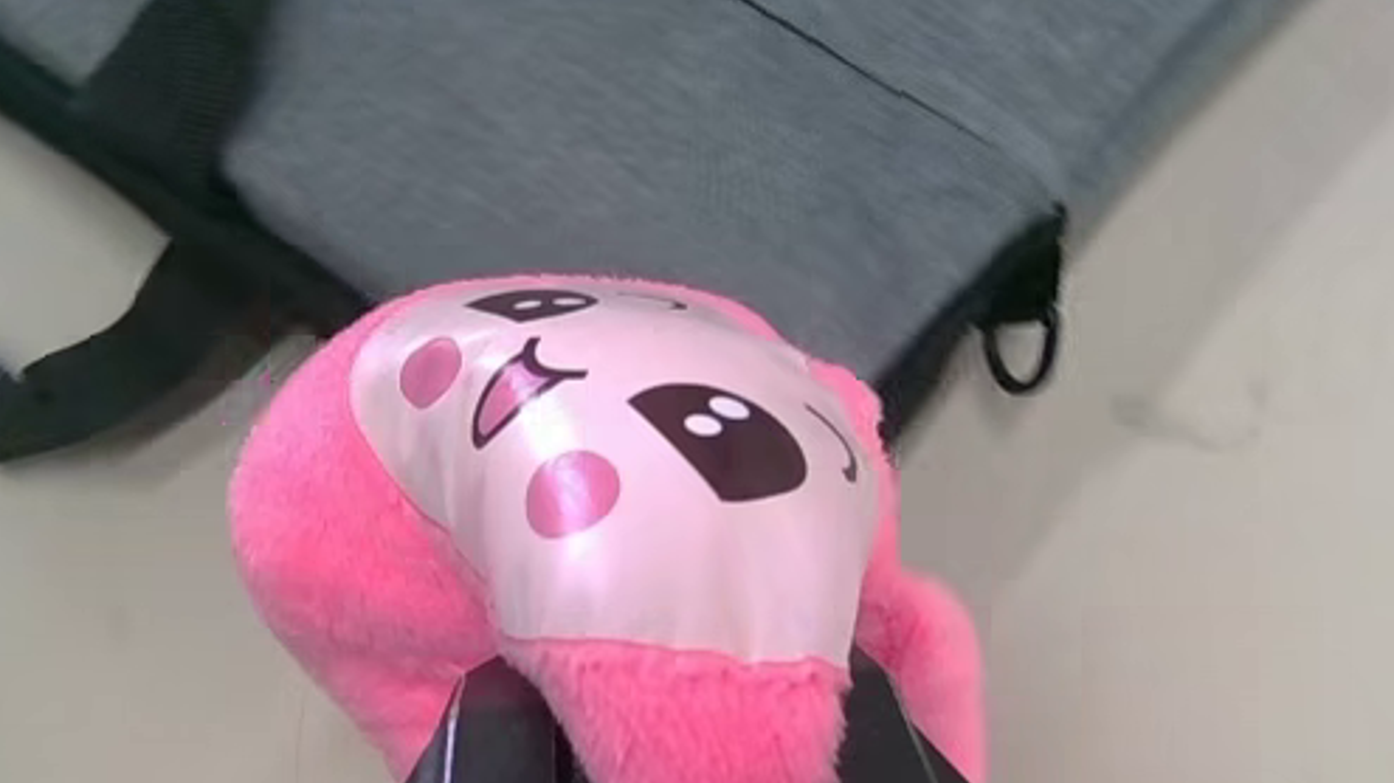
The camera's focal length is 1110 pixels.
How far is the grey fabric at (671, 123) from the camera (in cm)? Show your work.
Real span: about 13.2 cm
Edges: (273, 59), (1034, 183)
Span in the image = sqrt((1034 - 273)^2 + (183 - 59)^2) = 771 px
Distance from the camera = focal length * real span / span in the image = 1110 * 13.2 / 771 = 19.0 cm
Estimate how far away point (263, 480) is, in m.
0.105
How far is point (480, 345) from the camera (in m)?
0.087
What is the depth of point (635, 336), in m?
0.083
